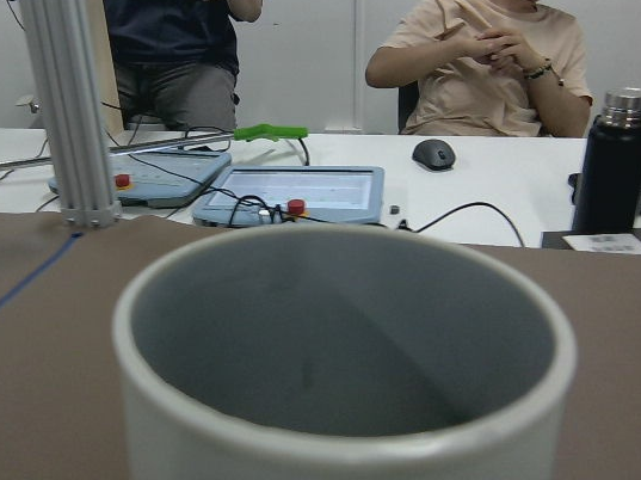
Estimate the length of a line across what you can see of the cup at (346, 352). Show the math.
Physical span ≈ 8.1 cm
Opposite edges: (116, 352), (575, 352)
Span in pixels = 575 − 116 = 459 px
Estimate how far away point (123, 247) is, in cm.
62.2
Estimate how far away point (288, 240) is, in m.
0.137
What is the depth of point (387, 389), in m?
0.141
